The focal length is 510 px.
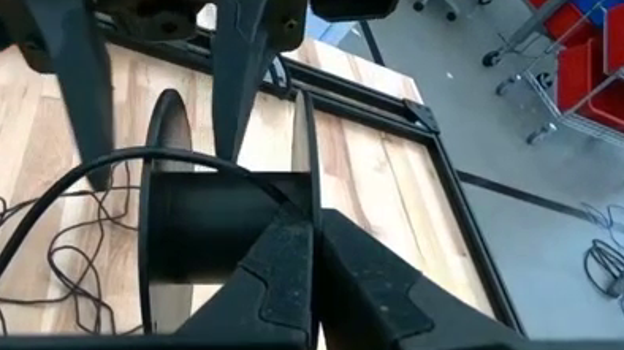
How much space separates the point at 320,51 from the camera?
860mm

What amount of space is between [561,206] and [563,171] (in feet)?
1.233

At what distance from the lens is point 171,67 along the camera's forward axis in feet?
2.081

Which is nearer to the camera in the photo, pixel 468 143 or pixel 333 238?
pixel 333 238

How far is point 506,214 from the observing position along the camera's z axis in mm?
2468

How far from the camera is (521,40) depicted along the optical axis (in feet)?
11.354

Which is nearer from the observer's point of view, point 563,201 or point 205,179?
point 205,179

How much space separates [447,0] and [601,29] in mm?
1004

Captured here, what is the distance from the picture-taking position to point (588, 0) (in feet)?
10.297

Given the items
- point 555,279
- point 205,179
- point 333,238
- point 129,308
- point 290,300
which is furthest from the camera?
point 555,279

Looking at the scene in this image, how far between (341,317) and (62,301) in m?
0.383

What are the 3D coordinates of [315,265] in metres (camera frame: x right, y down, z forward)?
(0.000, 0.015, 0.090)

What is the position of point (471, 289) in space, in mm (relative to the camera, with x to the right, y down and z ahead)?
(204, 147, 697)

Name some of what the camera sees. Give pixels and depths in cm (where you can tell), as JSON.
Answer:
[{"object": "black spool", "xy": [217, 224], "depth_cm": 11.5}, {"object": "wire strand", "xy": [86, 167]}]

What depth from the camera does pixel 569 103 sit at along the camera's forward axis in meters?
3.046

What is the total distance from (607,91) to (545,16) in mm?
631

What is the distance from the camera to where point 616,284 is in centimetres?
258.0

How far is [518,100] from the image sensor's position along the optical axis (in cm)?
344.1
